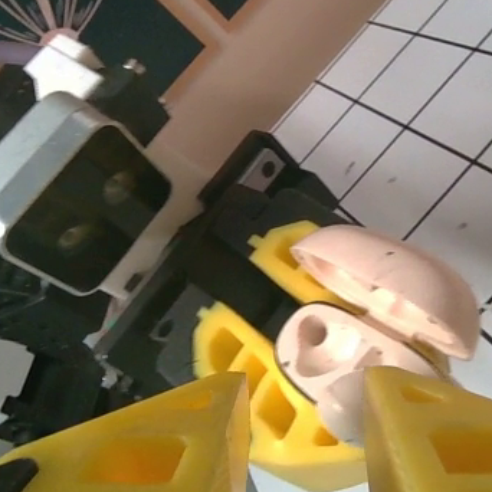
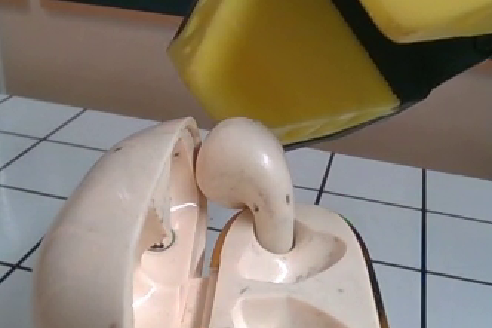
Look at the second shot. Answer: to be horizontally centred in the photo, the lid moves right.
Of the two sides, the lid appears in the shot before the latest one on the right.
